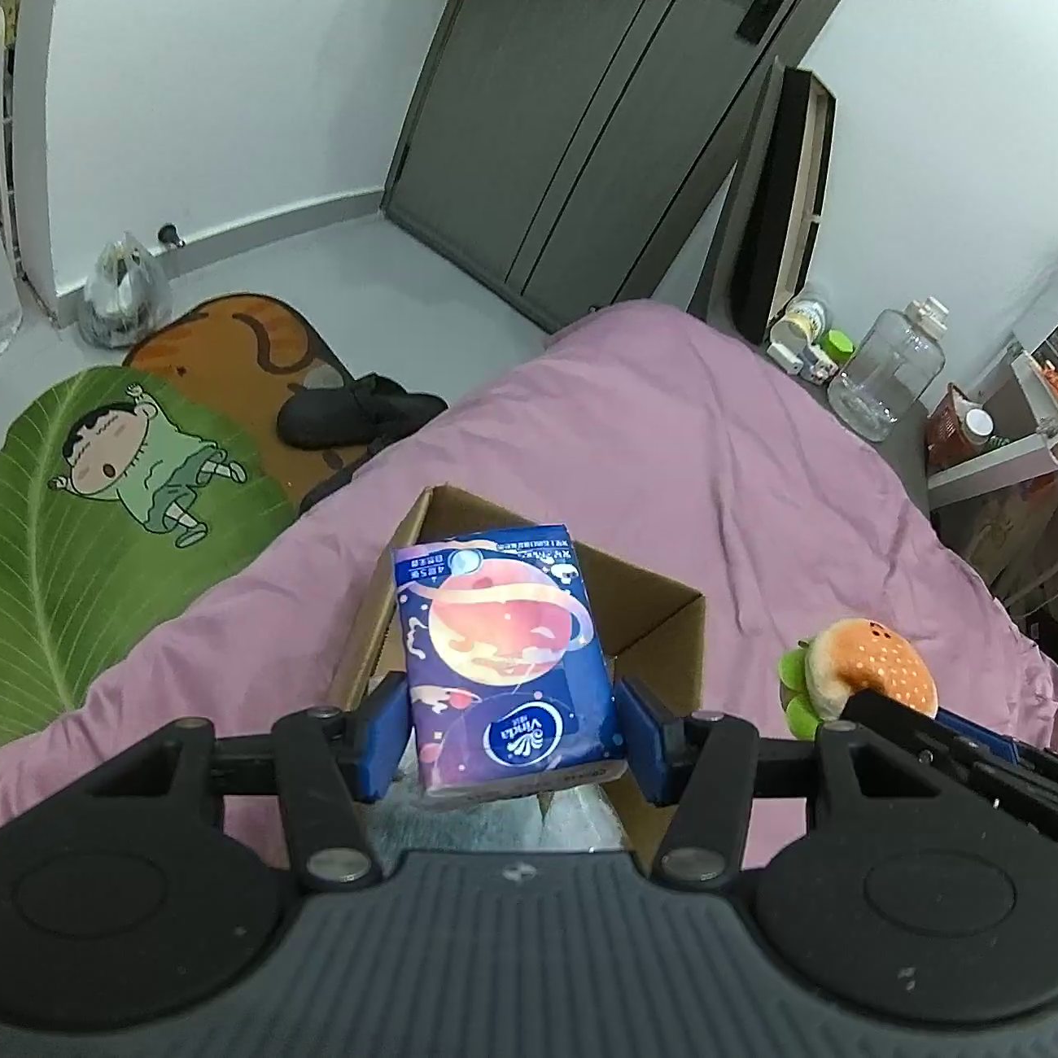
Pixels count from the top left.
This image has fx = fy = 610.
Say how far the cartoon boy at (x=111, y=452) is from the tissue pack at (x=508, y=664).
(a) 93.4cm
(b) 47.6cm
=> a
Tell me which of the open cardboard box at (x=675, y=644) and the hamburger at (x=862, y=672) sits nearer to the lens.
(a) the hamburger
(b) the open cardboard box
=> a
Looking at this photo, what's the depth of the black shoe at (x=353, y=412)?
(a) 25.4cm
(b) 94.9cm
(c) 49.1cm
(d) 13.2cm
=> b
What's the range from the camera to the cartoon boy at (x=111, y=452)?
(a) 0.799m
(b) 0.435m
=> a
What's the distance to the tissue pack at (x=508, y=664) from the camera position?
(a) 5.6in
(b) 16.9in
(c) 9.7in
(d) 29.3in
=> a
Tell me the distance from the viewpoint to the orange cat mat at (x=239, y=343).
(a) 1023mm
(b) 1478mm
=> a
